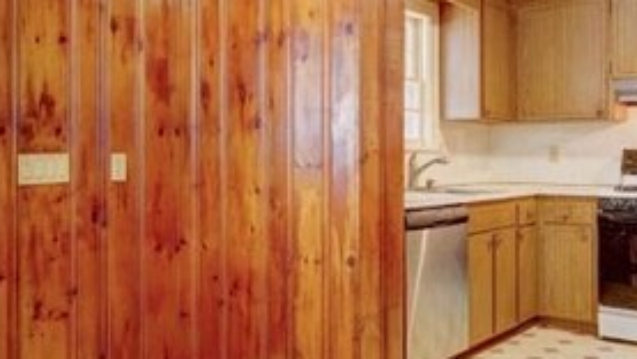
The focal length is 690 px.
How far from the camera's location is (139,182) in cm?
311

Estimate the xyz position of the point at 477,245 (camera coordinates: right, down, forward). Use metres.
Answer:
(0.91, 0.37, 3.96)

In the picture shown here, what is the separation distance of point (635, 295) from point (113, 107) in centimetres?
326

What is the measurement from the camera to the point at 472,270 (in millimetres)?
3904

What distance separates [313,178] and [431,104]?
7.37 feet

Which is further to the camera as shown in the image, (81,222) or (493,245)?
(493,245)

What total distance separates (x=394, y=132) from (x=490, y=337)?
1.92 meters

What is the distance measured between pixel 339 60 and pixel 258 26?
1.51ft

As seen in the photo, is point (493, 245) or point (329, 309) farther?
point (493, 245)

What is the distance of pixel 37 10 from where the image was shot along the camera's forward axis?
8.79ft

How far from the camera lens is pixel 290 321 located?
9.41 feet

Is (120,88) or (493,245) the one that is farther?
(493,245)

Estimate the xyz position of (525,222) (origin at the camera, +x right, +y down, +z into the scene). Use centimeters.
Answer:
(134, 27, 449)

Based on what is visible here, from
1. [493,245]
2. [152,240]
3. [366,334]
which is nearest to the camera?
[366,334]

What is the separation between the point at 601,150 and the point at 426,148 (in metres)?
1.33

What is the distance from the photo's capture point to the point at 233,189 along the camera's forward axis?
3058mm

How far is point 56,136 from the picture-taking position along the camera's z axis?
2.77m

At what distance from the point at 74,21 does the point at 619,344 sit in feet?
11.8

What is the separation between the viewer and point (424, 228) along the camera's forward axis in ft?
11.3

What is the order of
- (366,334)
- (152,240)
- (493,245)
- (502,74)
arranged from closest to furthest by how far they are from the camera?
(366,334), (152,240), (493,245), (502,74)

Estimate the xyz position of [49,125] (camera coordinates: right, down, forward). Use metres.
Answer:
(-1.08, -0.22, 2.74)

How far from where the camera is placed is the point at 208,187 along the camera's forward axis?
3.16 meters

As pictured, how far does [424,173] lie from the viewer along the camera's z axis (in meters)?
4.69
